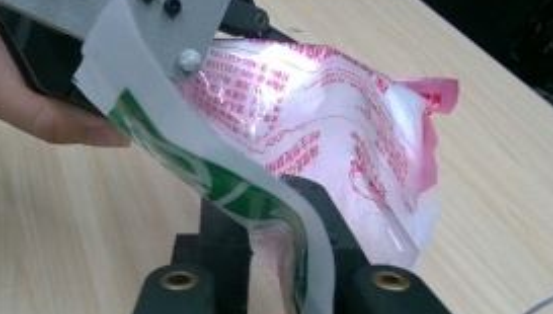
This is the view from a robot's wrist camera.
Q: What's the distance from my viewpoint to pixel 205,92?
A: Looks like 16.2cm.
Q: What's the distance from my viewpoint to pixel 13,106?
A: Looks like 15.7cm.
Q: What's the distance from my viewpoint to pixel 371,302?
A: Looks like 6.8cm.
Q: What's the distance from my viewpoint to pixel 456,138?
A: Looks like 43.0cm.
